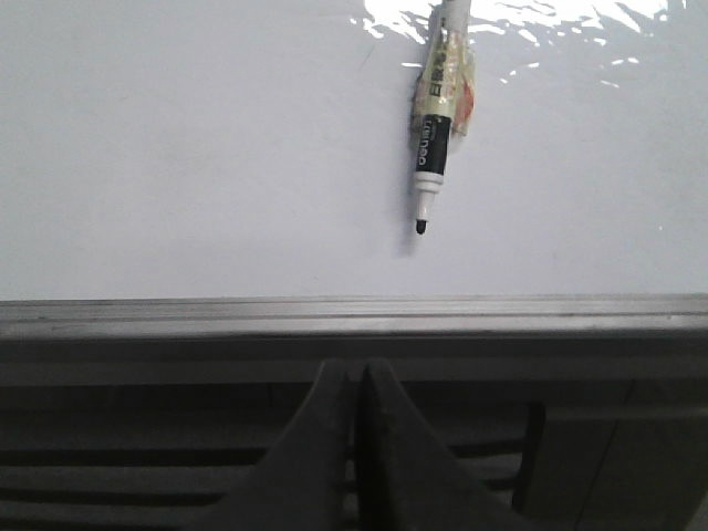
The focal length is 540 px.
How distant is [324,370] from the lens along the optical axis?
0.352ft

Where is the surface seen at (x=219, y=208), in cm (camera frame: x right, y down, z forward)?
(-6.9, -1.8, 28.0)

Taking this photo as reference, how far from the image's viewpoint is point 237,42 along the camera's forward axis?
28.7cm

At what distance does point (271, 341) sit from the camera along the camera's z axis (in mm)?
274

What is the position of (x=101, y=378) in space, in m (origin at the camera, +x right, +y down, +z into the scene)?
(-0.141, 0.075, 0.306)

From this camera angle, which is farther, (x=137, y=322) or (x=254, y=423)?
(x=254, y=423)

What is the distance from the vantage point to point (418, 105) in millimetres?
274

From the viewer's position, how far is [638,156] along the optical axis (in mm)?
292

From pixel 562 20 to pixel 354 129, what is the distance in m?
0.128

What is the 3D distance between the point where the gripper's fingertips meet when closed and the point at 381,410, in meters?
0.027

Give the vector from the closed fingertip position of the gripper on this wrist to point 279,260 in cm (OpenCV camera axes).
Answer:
(-3.8, -2.4, 16.3)

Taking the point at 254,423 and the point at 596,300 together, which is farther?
the point at 254,423

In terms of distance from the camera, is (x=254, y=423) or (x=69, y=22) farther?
(x=254, y=423)

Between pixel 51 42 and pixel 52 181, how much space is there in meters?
0.073

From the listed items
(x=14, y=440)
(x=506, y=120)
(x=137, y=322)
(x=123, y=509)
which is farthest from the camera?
(x=123, y=509)

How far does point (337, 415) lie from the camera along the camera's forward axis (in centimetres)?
8.9

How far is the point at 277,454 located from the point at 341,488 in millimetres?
11

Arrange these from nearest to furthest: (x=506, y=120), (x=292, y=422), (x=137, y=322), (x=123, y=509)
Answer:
(x=292, y=422)
(x=137, y=322)
(x=506, y=120)
(x=123, y=509)

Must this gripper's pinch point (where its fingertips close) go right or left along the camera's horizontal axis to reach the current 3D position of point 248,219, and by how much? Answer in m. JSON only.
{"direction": "left", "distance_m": 0.054}

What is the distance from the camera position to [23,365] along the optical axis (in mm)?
286

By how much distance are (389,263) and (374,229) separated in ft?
0.064

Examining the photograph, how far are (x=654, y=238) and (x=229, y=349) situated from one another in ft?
0.747

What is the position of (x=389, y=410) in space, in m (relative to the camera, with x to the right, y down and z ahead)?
(0.006, 0.028, 0.090)

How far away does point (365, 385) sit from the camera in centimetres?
10.1

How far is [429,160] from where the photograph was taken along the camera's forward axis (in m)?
0.263

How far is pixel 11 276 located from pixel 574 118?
0.981 ft

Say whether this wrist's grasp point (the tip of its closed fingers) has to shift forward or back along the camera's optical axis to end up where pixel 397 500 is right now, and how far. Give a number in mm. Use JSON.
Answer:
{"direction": "back", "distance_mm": 49}
